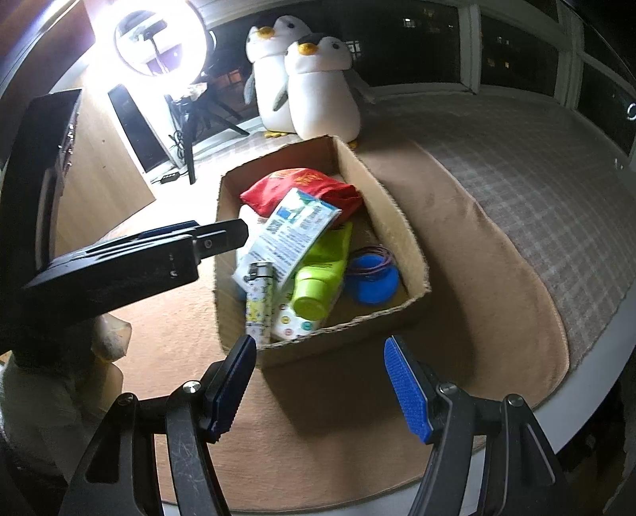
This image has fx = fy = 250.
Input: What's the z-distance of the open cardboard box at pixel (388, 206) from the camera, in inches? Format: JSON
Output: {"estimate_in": 8.6}
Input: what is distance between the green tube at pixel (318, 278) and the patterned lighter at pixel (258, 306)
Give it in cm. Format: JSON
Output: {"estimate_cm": 5.6}
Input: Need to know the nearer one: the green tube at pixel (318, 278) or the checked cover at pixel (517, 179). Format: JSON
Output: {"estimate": "green tube"}
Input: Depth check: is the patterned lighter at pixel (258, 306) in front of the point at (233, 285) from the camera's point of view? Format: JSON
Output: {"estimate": true}
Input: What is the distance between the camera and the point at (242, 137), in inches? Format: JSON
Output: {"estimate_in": 20.5}
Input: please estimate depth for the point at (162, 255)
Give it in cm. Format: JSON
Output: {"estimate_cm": 8.1}
